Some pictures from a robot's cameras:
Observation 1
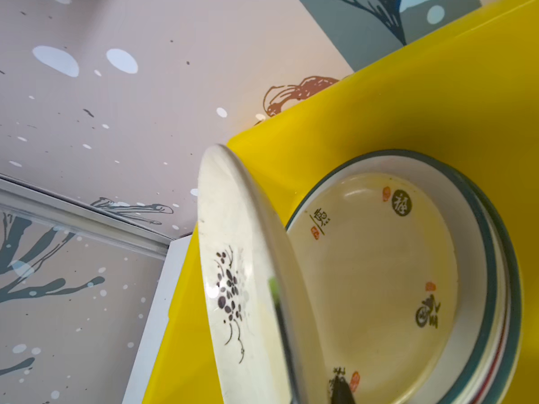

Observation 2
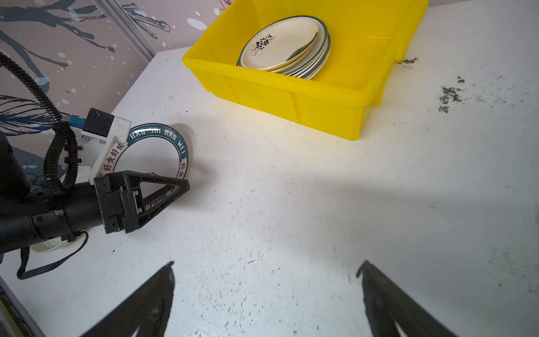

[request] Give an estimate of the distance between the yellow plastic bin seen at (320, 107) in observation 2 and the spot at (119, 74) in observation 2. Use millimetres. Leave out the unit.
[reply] 749
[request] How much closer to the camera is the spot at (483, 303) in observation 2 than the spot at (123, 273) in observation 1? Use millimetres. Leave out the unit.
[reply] 464
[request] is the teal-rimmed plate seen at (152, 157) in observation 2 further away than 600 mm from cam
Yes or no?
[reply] no
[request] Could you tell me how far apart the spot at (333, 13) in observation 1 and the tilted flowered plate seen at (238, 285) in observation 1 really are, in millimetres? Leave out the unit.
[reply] 167
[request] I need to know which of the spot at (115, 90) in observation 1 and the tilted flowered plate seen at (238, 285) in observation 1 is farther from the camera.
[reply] spot at (115, 90) in observation 1
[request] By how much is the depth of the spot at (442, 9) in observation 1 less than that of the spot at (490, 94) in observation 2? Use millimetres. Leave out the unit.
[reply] 83
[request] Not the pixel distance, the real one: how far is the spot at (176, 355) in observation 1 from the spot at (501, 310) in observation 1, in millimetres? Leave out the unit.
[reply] 241
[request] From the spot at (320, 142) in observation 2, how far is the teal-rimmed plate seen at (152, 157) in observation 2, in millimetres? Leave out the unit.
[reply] 359
